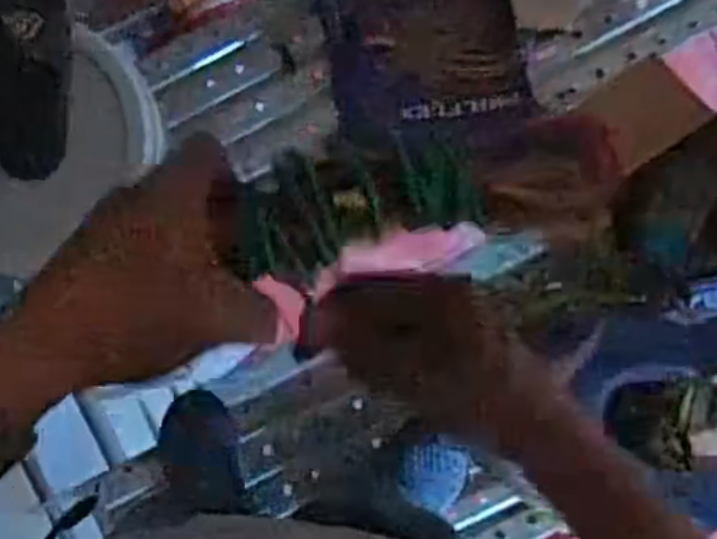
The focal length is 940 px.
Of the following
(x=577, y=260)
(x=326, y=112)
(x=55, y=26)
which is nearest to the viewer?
(x=55, y=26)

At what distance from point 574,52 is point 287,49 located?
0.44 meters

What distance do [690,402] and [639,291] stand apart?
0.646 ft

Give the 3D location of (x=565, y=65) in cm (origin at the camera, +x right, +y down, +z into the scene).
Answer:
(31.1, -30.7, 144.9)

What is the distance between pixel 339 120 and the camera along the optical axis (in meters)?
1.45

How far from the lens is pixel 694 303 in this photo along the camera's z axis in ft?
4.12

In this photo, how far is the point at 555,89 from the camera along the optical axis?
1424mm

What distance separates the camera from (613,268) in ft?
4.36

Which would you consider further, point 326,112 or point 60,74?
point 326,112

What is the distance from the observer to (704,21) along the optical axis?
1.52m

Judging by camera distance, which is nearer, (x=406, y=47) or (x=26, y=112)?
(x=26, y=112)

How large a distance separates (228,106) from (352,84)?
20.4 cm

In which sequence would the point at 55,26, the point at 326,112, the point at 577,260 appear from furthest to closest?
the point at 326,112, the point at 577,260, the point at 55,26

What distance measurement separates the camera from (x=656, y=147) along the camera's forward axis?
1373 mm

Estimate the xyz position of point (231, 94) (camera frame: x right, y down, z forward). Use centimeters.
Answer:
(-20.3, -27.7, 148.5)

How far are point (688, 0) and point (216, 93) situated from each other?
2.463ft

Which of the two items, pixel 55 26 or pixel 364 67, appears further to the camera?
pixel 364 67

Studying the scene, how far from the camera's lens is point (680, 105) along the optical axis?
1421 mm

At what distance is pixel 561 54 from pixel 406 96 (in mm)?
250

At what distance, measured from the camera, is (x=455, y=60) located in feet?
4.65

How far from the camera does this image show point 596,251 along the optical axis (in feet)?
4.38

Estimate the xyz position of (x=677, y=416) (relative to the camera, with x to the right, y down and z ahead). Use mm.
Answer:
(381, 177, 1156)

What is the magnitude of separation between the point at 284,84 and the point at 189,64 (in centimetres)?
15.3
